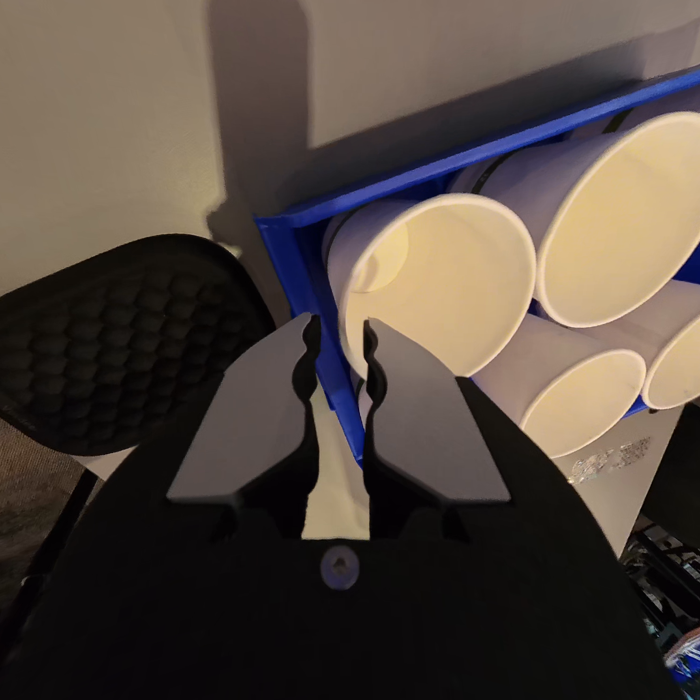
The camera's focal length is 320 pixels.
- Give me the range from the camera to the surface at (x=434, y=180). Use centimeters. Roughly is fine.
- I'd estimate 21 centimeters.
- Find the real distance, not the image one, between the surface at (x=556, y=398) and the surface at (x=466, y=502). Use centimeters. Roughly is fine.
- Best guess: 20 centimeters.
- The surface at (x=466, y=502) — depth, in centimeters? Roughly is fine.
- Depth: 6 centimeters.
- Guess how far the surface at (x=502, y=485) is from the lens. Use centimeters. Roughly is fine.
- 7 centimeters.
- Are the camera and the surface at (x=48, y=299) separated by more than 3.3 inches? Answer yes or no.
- Yes.
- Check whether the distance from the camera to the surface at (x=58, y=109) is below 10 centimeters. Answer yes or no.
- No.
